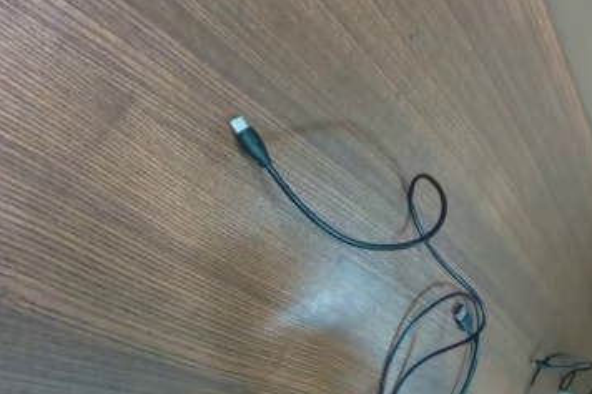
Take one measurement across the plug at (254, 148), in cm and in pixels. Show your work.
Real size ≈ 3.0 cm
Opposite edges: (234, 118), (266, 167)
Size in the image = √((266 − 234)² + (167 − 118)²) = 59 px
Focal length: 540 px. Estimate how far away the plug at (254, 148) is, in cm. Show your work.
Depth = focal length × real size / size in the image = 540 × 3.0 / 59 = 27.5 cm
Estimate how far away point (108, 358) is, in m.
0.255
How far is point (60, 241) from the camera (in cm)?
22.6
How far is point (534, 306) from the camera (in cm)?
61.3
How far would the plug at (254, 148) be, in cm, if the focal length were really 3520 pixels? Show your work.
Depth = focal length × real size / size in the image = 3520 × 3.0 / 59 = 179.0 cm
